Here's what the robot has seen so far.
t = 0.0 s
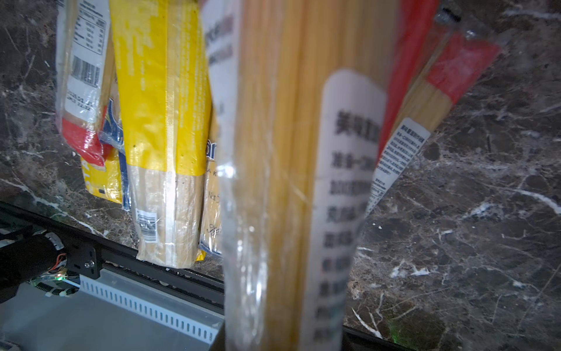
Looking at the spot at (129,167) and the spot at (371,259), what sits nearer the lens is the spot at (129,167).
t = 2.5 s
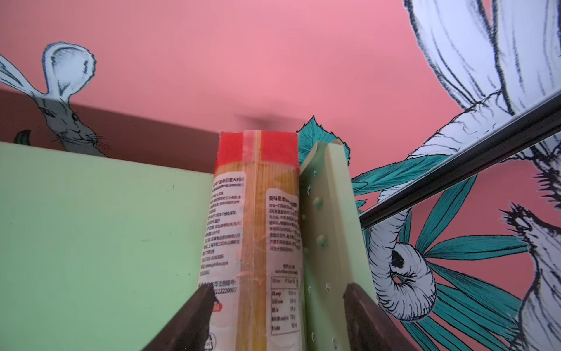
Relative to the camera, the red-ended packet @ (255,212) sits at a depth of 15 cm.
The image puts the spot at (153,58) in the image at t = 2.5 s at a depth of 24 cm.
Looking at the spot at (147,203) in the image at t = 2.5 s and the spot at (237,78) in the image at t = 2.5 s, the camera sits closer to the spot at (147,203) in the image at t = 2.5 s.
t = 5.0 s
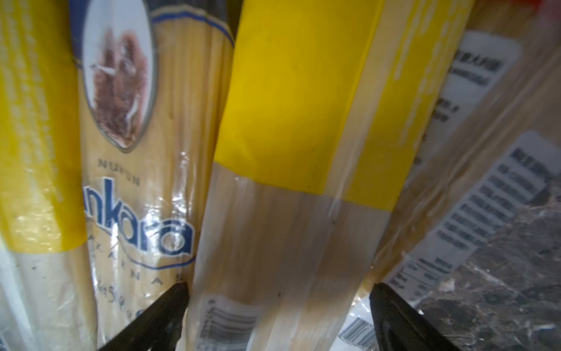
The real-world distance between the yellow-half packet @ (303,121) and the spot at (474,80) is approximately 7 cm.
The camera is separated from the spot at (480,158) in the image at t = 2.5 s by 33 cm.
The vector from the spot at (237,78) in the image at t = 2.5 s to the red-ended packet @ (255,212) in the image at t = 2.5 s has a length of 18 cm.
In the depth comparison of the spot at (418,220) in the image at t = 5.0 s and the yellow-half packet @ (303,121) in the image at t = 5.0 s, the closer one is the yellow-half packet @ (303,121) in the image at t = 5.0 s.
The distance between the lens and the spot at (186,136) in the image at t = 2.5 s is 34 cm.
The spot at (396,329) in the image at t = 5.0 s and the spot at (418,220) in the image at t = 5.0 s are 4 cm apart.
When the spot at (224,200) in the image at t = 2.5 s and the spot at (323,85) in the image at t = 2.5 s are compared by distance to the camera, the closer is the spot at (224,200) in the image at t = 2.5 s.
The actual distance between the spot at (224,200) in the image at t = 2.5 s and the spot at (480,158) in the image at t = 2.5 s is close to 42 cm.
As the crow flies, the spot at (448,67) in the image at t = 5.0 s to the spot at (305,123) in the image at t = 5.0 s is 6 cm.
